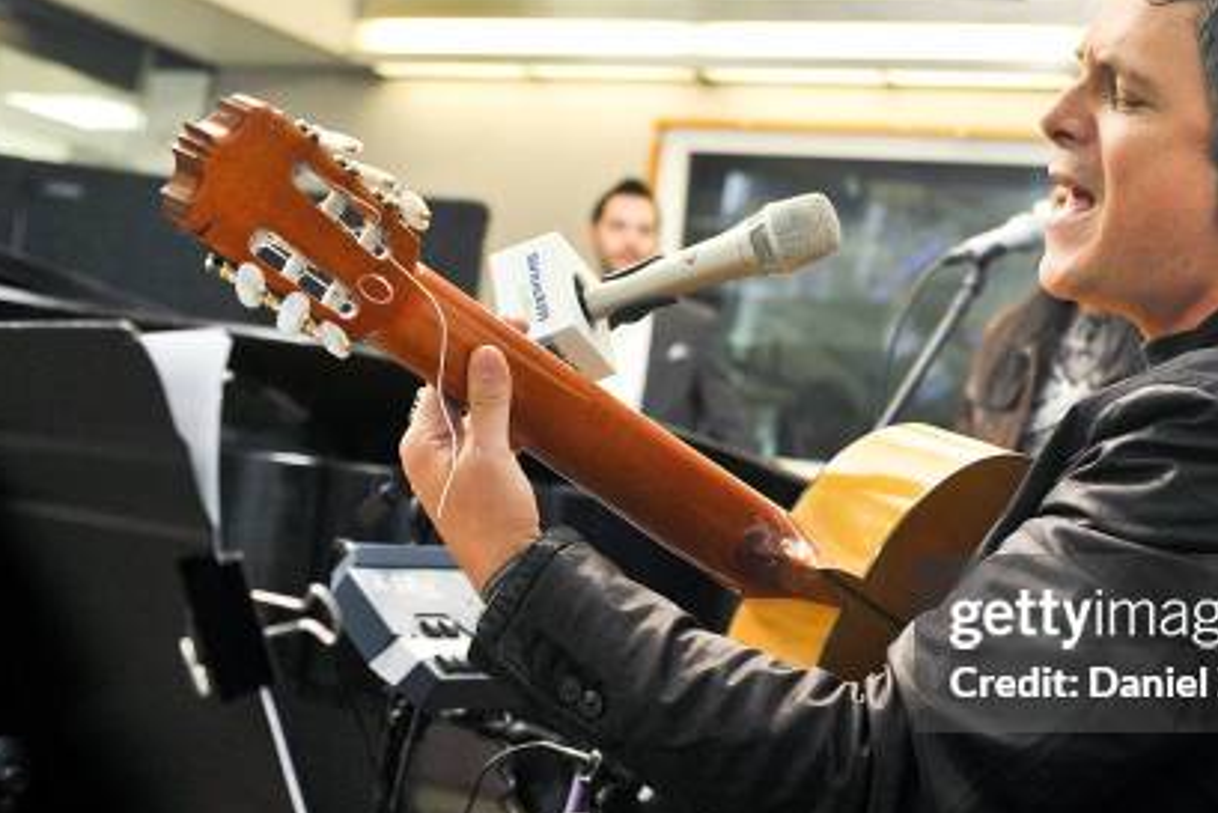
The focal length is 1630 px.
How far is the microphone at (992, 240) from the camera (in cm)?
228.1
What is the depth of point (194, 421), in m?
0.810
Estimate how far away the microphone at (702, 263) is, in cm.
135.6
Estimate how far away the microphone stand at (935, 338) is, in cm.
221.1
